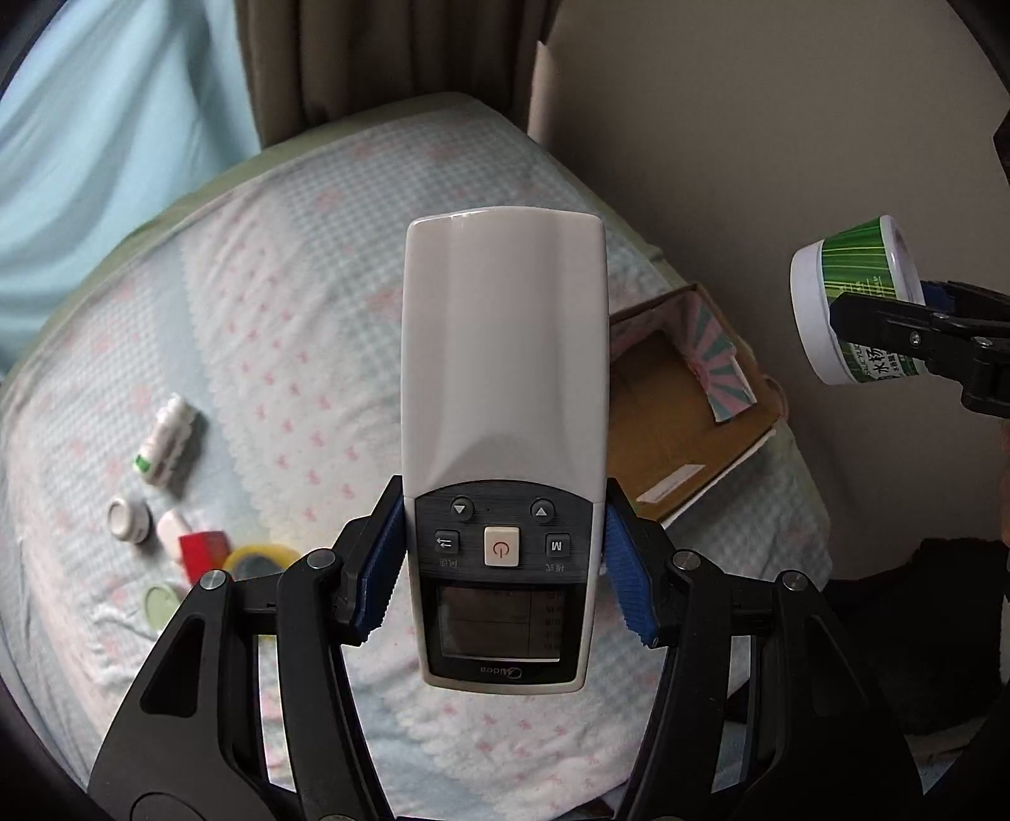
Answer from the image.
The air-conditioner remote @ (502, 405) is approximately 53 mm in width.
Relative to the camera, the cardboard box @ (689, 424) sits at a depth of 409 mm.
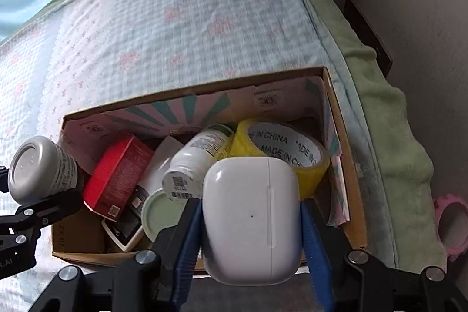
The white glossy earbud case @ (251, 220) is approximately 40 mm in width.
Relative to the camera, the white glossy earbud case @ (251, 220) sits at a depth of 104 mm.
